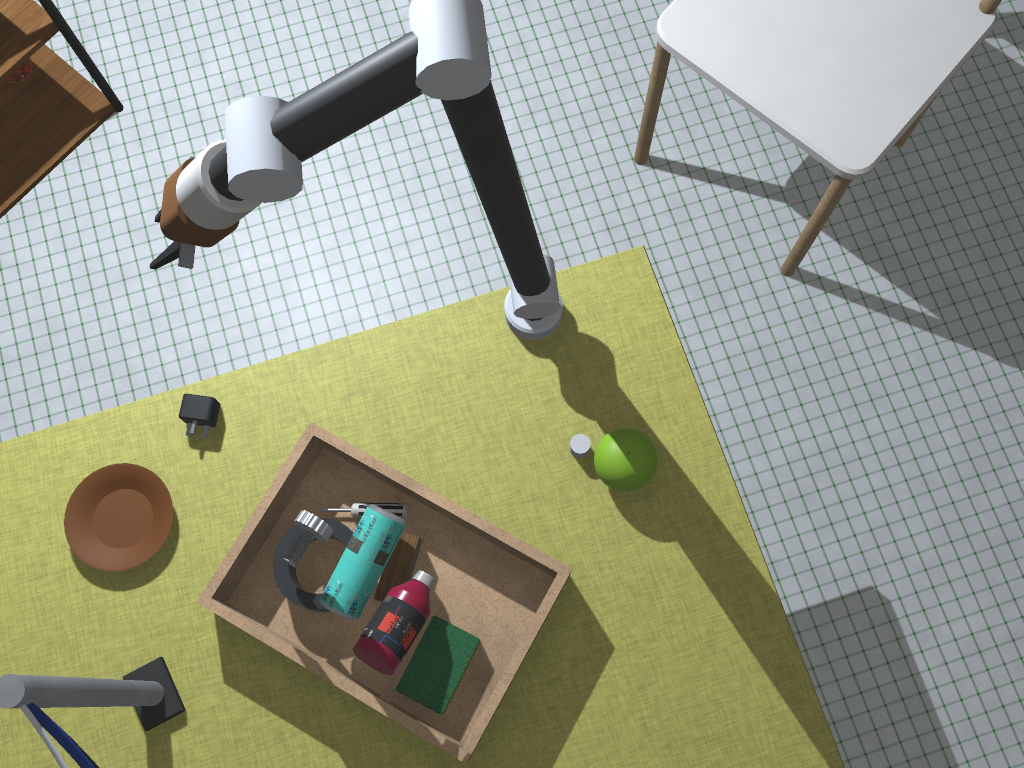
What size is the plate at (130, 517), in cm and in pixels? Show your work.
True size ~ 14.0 cm
Edges: (64, 517), (172, 517)
Size in the image = 172 - 64 = 108 px
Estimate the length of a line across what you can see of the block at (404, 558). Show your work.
True size ~ 8.0 cm
Edges: (386, 594), (416, 536)
Size in the image = sqrt((416 - 386)**2 + (594 - 536)**2) = 65 px
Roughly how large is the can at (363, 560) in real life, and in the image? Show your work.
True size ~ 13.3 cm
Edges: (337, 613), (388, 512)
Size in the image = sqrt((388 - 337)**2 + (613 - 512)**2) = 113 px
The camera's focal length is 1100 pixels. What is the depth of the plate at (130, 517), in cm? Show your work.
Distance = focal length * true size / size in the image = 1100 * 14.0 / 108 = 142.6 cm
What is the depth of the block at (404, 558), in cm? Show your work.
Distance = focal length * true size / size in the image = 1100 * 8.0 / 65 = 135.4 cm
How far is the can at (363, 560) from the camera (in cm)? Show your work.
Distance = focal length * true size / size in the image = 1100 * 13.3 / 113 = 129.5 cm
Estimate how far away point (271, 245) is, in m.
2.242
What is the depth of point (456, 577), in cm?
141.8
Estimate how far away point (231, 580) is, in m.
1.383
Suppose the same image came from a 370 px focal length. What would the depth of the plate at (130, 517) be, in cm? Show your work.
Distance = focal length * true size / size in the image = 370 * 14.0 / 108 = 48.0 cm
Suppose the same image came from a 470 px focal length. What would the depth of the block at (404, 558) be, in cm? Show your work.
Distance = focal length * true size / size in the image = 470 * 8.0 / 65 = 57.8 cm
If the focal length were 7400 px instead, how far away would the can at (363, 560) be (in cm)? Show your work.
Distance = focal length * true size / size in the image = 7400 * 13.3 / 113 = 871.0 cm
